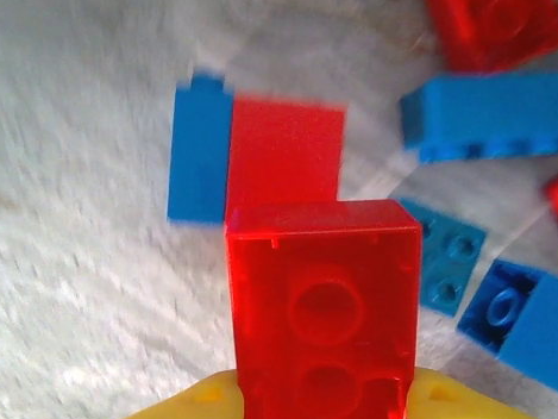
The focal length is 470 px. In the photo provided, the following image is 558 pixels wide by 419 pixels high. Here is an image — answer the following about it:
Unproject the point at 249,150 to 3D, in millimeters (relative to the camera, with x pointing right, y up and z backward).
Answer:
(-8, 16, -132)

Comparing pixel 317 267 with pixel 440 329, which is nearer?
pixel 317 267

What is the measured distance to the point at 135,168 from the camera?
0.528 ft

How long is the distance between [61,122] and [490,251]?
157 mm

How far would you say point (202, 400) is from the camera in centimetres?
7.9

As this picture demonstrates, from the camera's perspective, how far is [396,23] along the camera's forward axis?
0.164m

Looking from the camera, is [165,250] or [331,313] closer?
[331,313]

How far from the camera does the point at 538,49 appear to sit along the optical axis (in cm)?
14.4

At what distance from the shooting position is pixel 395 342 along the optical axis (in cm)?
7.6

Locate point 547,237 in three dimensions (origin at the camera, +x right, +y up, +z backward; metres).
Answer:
(0.103, -0.011, -0.170)

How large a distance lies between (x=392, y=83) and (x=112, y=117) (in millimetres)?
96

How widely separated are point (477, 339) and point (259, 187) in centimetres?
9.3

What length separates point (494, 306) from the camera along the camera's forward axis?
15.5cm

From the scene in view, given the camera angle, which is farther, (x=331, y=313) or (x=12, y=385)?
(x=12, y=385)

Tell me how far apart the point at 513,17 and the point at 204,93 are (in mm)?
100

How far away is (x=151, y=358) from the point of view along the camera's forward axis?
16.3 cm

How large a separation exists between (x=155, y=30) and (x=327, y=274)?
12.1 centimetres

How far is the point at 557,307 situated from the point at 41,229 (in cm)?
16.9

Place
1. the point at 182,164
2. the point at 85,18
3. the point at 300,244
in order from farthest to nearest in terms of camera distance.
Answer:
the point at 85,18
the point at 182,164
the point at 300,244

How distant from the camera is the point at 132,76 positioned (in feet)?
0.525

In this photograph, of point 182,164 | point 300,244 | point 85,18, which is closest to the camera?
point 300,244

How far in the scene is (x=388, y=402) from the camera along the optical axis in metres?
0.076

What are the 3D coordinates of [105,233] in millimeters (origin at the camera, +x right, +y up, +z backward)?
(-58, -8, -161)
